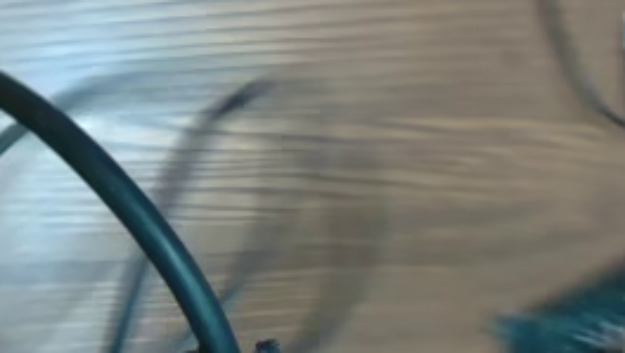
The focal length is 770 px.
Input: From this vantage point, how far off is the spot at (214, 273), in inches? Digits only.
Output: 16.3
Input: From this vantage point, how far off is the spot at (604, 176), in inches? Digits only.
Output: 21.5
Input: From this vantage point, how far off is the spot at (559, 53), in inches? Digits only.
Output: 20.9
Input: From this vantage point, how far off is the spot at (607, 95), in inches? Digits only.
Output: 21.6
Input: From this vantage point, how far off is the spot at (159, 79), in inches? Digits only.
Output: 15.8
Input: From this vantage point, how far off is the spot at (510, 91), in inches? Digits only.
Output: 20.1
